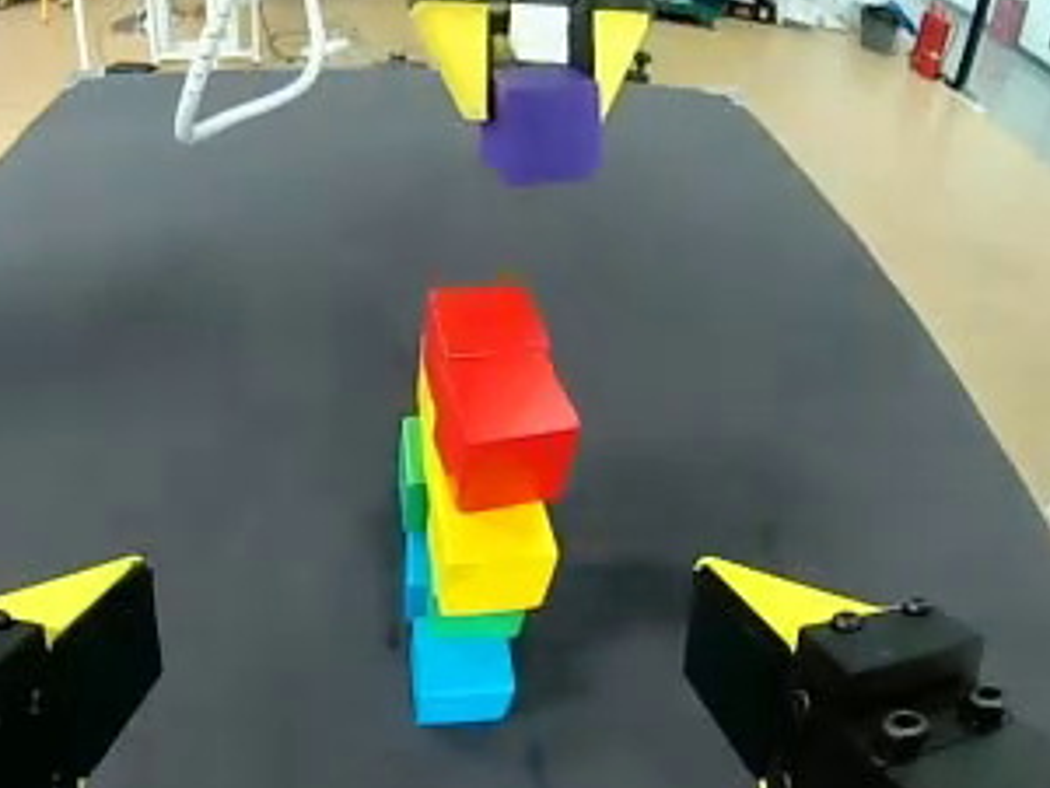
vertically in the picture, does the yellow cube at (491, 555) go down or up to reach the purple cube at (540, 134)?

Up

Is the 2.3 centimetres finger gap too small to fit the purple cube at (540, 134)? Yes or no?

Yes

